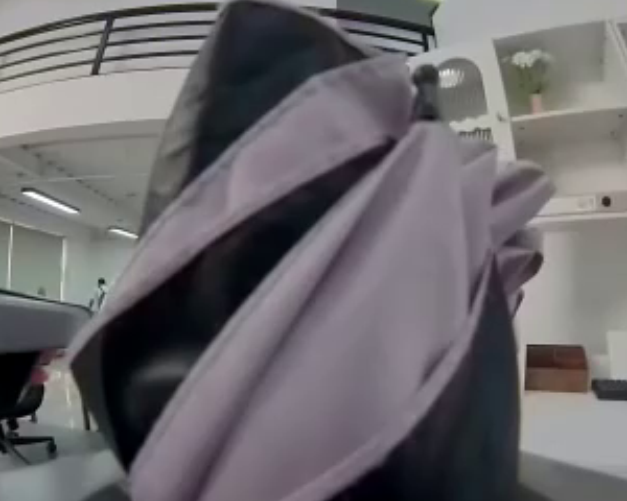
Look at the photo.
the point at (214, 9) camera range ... 2.34 m
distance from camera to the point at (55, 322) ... 0.16 m
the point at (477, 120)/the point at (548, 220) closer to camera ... The point at (548, 220)
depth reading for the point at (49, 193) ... 3.37 m
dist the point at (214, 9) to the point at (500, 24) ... 2.24 m
